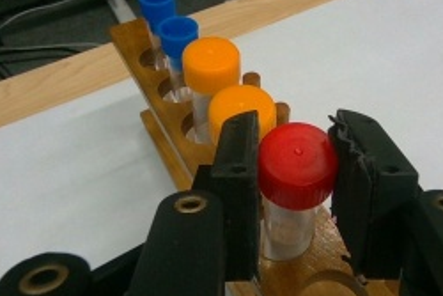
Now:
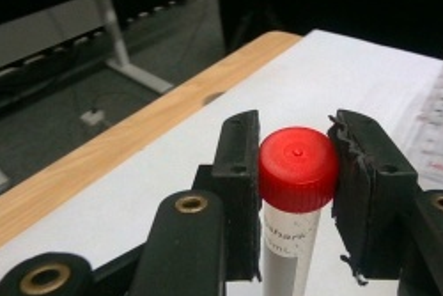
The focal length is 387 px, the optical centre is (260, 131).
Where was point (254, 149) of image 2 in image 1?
on the gripper
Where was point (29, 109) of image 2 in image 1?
out of view
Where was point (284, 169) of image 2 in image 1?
moved
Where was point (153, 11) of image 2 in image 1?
out of view
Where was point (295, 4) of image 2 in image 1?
out of view
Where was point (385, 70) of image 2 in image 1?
out of view
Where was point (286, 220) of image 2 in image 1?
moved
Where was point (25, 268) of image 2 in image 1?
on the gripper
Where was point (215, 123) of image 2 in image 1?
out of view
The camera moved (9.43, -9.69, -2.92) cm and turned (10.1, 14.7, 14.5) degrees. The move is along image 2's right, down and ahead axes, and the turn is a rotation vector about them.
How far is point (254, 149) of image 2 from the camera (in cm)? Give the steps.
Match in image 1: it moves with the camera, so can't triangulate
Estimated depth ≈ 8.7 cm
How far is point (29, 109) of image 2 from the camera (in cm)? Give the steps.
Match in image 1: out of view, so can't triangulate
Estimated depth ≈ 169.3 cm
